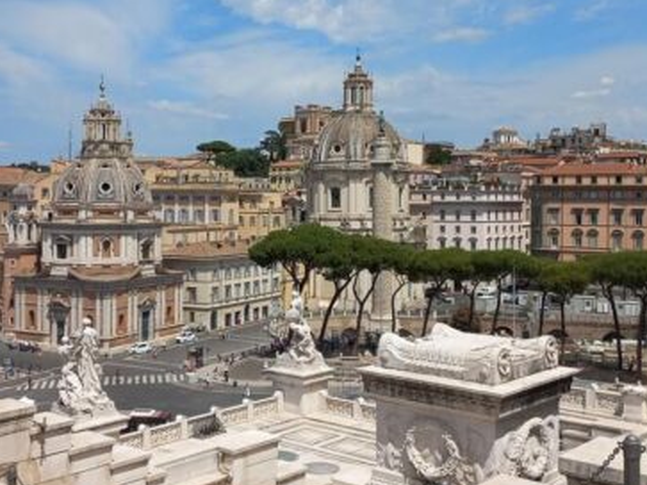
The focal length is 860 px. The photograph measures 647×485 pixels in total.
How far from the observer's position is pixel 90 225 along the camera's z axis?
204ft

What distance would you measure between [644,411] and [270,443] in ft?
44.3

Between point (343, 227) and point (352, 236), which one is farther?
point (343, 227)

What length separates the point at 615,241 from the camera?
252ft

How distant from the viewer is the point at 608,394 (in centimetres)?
2518

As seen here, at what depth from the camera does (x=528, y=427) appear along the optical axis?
11.7 m

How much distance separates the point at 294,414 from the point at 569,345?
32753mm

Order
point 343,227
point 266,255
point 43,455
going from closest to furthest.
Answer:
point 43,455 < point 266,255 < point 343,227

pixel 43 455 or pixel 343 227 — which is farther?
pixel 343 227

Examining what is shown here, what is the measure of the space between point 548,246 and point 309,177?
2408 centimetres

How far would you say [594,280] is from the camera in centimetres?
4462

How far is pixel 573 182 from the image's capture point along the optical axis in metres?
78.8

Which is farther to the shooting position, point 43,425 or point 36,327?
point 36,327

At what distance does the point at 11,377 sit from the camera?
48.1 m

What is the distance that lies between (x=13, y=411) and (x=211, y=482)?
355 cm

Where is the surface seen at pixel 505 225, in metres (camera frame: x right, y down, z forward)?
(16.87, -1.61, 80.41)

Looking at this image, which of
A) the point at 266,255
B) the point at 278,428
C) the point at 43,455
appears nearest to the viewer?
the point at 43,455

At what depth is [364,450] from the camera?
1961 cm

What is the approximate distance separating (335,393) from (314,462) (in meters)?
19.1

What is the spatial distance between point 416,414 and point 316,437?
914cm

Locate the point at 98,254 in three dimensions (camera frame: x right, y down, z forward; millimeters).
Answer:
(-16466, 841, 62426)

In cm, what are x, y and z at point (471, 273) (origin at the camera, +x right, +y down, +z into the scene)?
(813, 170, 4771)

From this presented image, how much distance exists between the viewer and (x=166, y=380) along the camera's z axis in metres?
47.7
